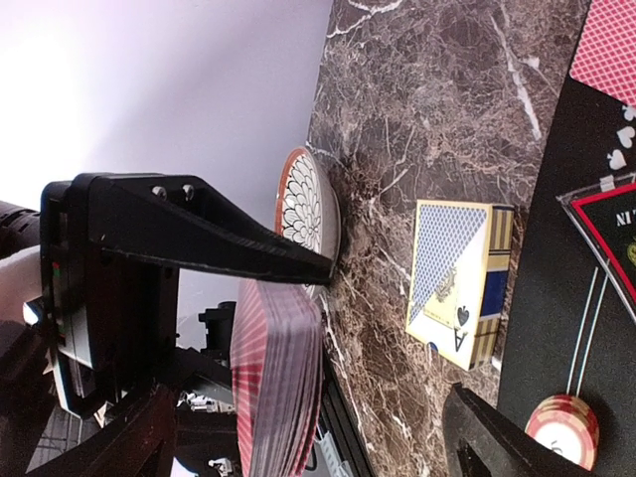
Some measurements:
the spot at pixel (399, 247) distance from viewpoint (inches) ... 10.4
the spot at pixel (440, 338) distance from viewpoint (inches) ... 7.3
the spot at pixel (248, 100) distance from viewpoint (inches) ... 18.8
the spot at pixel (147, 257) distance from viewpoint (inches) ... 3.7
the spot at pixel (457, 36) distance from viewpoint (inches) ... 7.3
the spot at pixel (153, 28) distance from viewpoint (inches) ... 15.0
